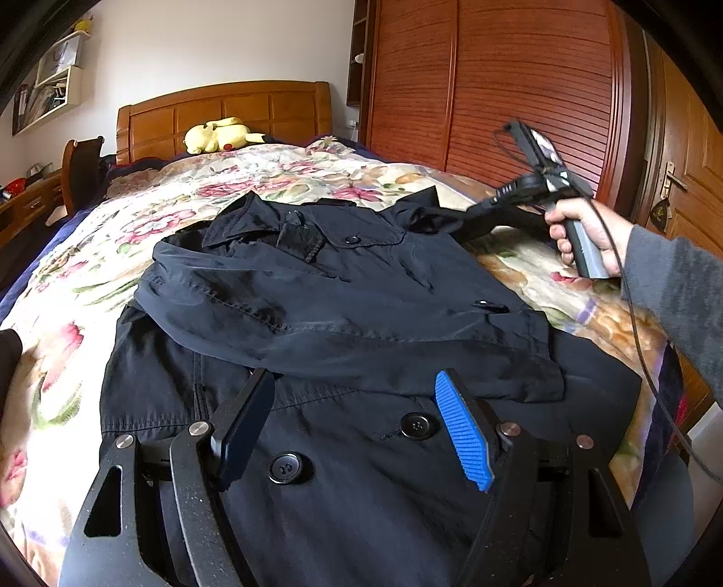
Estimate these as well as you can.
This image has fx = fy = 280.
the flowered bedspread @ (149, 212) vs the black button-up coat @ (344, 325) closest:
The black button-up coat
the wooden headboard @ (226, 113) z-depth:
121.2 centimetres
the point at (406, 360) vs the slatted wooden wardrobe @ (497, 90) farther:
The slatted wooden wardrobe @ (497, 90)
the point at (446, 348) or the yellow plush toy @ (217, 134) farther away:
The yellow plush toy @ (217, 134)
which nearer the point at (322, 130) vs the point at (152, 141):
The point at (152, 141)
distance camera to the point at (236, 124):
118.8 centimetres
